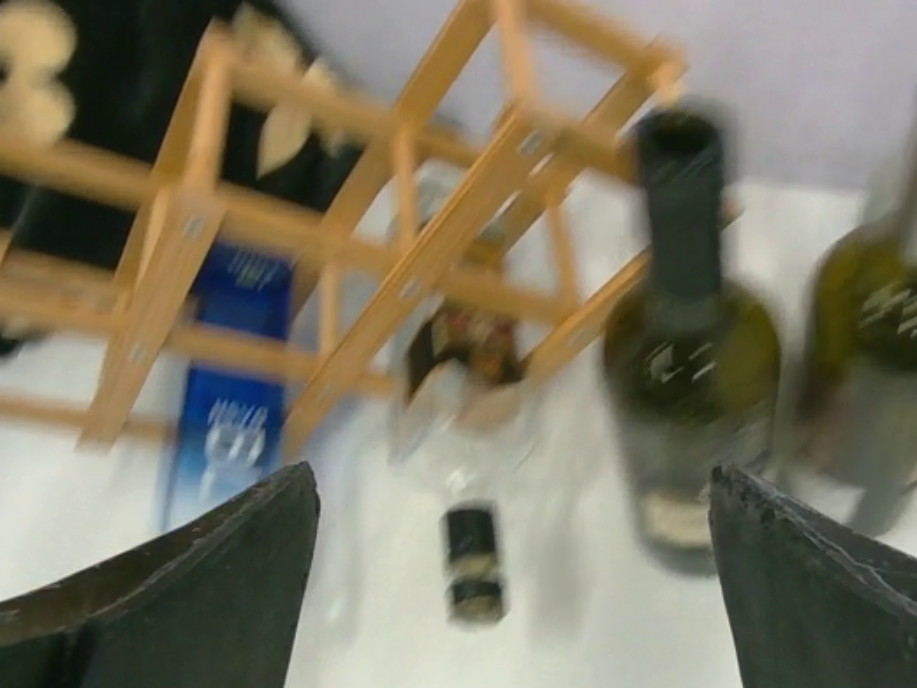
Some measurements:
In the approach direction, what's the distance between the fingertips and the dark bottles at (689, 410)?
approx. 8.7 cm

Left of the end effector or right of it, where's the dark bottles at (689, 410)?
right

